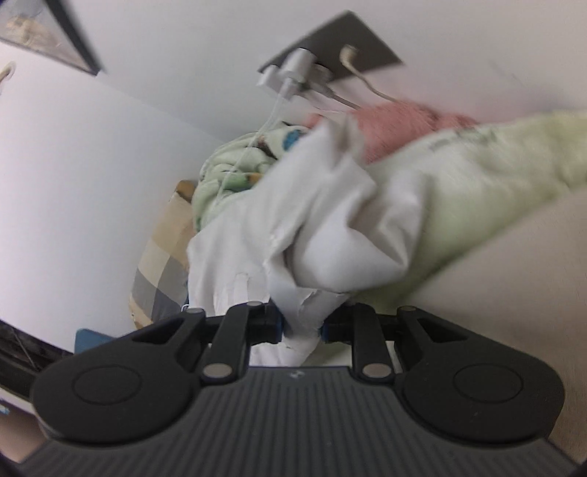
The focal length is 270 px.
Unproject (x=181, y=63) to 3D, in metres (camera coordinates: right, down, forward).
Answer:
(-0.280, -0.393, 0.524)

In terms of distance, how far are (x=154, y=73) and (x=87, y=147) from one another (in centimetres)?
69.0

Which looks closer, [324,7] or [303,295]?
[303,295]

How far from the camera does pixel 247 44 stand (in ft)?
1.224

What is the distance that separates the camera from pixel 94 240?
3.639 ft

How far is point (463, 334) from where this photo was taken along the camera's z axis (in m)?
0.066

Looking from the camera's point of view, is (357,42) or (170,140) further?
(170,140)

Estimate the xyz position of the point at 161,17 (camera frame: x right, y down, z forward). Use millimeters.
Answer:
(-249, -381, 335)

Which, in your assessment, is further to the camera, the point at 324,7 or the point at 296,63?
the point at 296,63

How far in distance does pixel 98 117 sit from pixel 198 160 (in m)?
0.587

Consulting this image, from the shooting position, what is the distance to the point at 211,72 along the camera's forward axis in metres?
0.526

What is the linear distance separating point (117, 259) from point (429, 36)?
1.495 metres

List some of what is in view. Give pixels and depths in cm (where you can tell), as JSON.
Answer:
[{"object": "checked pillow", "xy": [161, 257], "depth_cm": 108.5}, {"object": "fleece blanket", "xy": [477, 176]}, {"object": "pink cloth", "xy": [396, 121]}, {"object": "grey wall socket plate", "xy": [330, 48], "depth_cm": 29.3}]

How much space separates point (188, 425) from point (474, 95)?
0.364 meters

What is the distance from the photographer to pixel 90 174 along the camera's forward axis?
1033 mm

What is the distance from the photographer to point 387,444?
0.114ft

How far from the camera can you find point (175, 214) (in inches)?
43.74

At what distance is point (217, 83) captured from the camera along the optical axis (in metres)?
0.586
